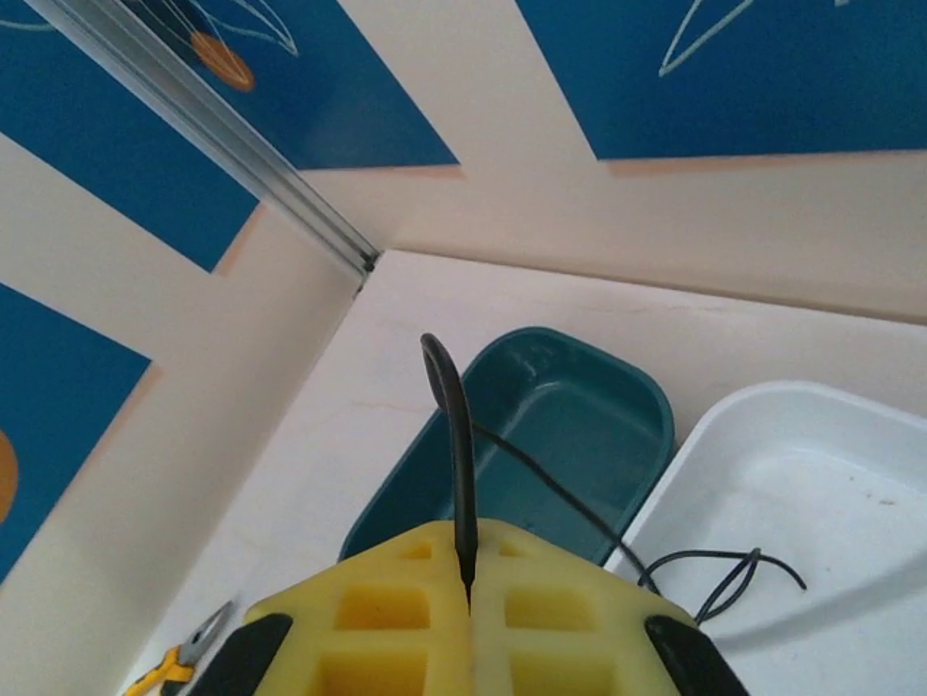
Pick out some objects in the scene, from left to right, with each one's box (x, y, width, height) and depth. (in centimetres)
blue poster: [0, 286, 149, 295]; 53.0 cm
blue poster: [0, 0, 256, 271]; 48.8 cm
yellow handled pliers: [125, 602, 108, 94]; 50.4 cm
blue poster: [129, 0, 329, 170]; 44.2 cm
dark green plastic tray: [340, 328, 334, 236]; 42.0 cm
blue poster: [517, 0, 410, 160]; 28.3 cm
white plastic tray: [626, 383, 301, 313]; 31.6 cm

